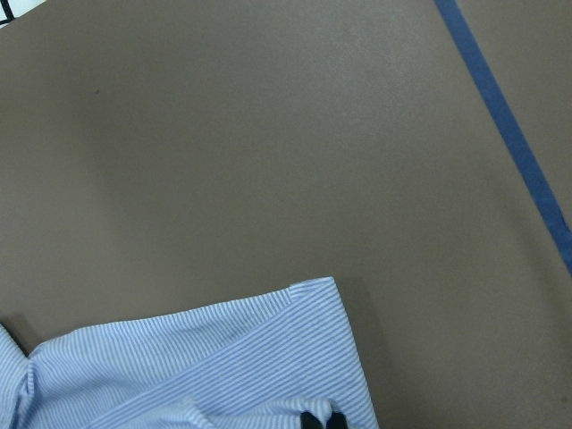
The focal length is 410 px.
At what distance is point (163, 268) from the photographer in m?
0.255

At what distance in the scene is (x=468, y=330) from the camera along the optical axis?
0.219 meters

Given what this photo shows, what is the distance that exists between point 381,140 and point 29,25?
0.850ft

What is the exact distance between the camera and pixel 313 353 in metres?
0.219

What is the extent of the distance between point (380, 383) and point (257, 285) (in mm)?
86

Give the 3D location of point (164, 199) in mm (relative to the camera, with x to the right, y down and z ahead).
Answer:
(-77, -8, 259)

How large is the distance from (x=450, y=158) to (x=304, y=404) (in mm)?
150

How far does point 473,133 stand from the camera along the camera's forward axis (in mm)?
225

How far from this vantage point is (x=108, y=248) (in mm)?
263

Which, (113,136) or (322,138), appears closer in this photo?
(322,138)

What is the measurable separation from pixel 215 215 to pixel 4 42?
0.676 feet

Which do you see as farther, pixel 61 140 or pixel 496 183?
pixel 61 140

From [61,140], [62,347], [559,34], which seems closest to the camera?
[559,34]

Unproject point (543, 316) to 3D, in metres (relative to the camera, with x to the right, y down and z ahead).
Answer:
(0.132, 0.053, 0.212)

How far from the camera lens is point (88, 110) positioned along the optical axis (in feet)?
0.904

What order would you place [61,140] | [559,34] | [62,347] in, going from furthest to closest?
[61,140]
[62,347]
[559,34]

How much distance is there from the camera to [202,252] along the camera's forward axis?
0.822 feet

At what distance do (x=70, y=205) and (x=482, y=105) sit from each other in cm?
25.9

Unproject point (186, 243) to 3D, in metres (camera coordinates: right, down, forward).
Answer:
(-0.062, 0.019, 0.253)

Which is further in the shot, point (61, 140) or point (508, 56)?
point (61, 140)

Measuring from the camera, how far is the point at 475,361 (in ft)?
0.711

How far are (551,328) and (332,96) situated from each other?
170mm

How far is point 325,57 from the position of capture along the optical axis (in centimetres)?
24.5
